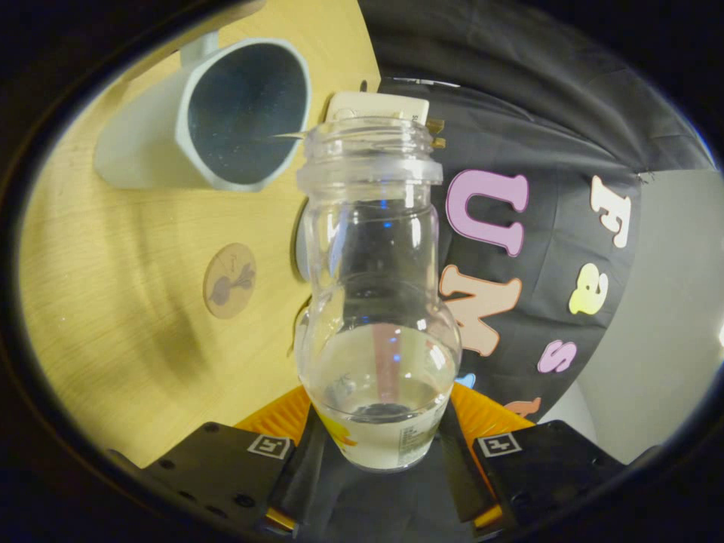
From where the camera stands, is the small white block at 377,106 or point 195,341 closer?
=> Point 195,341.
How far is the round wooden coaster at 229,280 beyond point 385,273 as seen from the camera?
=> About 0.194 m.
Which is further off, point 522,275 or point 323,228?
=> Point 522,275.
